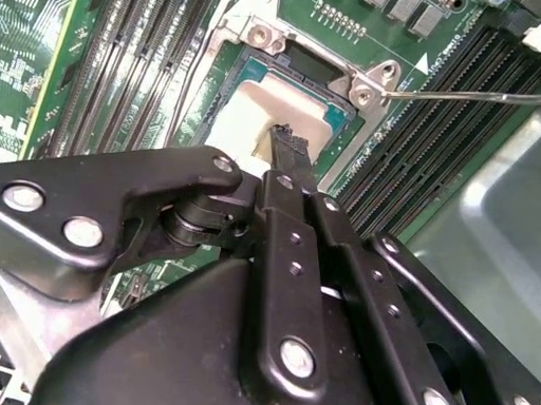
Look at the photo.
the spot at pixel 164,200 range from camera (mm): 95
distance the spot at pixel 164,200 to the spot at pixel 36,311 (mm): 38
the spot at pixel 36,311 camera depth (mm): 64
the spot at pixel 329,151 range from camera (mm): 180
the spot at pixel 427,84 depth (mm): 167
